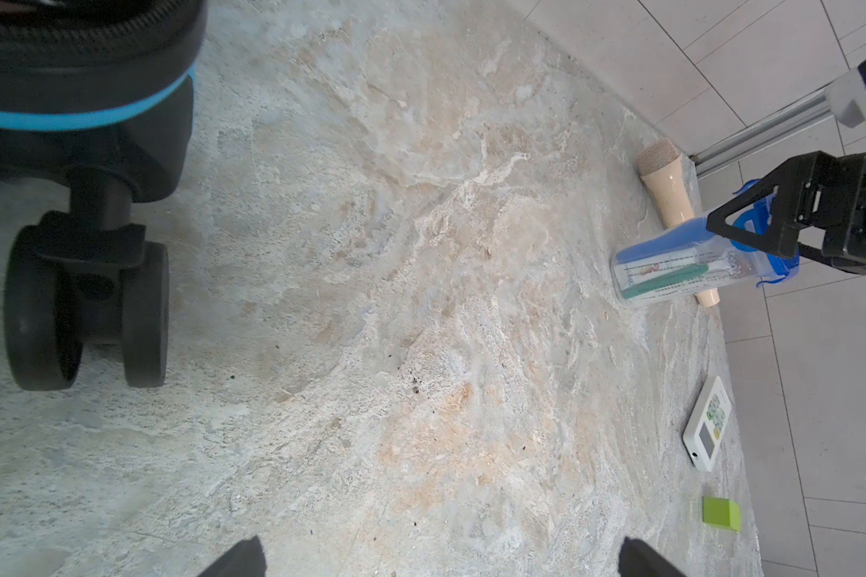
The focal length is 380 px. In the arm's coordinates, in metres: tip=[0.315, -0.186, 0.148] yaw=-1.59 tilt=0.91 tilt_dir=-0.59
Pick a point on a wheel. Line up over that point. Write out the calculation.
Wheel: at (82, 311)
Going straight down, the gripper lands at: (290, 501)
Gap right in the picture ≈ -0.091 m
Gap up in the picture ≈ 0.071 m
Picture right, in the arm's axes = (cos(yaw), sin(yaw)) = (cos(-1.59), sin(-1.59)) = (-0.019, -1.000)
Picture up, in the arm's axes = (-sin(yaw), cos(yaw)) = (1.000, -0.019)
Move = gap right · picture right + gap up · picture up = -0.091 · (-0.019, -1.000) + 0.071 · (1.000, -0.019) = (0.073, 0.090) m
Target = tip + move = (0.315, -0.186) + (0.073, 0.090) = (0.388, -0.096) m
Distance to move = √(0.073² + 0.090²) = 0.116 m
Lined up to begin with (within 0.02 m)? 0.116 ≥ 0.02, so no
